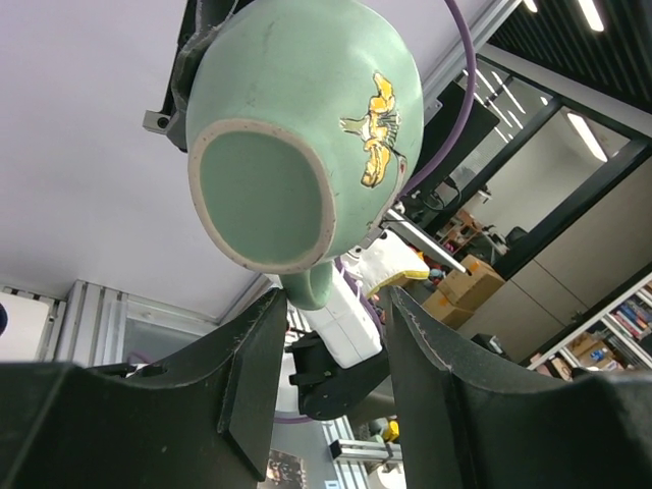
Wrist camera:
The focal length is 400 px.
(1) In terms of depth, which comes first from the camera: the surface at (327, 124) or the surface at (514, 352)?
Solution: The surface at (327, 124)
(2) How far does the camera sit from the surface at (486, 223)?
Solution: 4.36 meters
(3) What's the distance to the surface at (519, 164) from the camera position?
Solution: 4.18 meters
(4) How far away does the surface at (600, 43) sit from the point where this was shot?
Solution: 3.24 meters
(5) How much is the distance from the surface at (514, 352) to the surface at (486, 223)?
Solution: 1.38 meters
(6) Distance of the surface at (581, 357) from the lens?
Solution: 3.01 meters
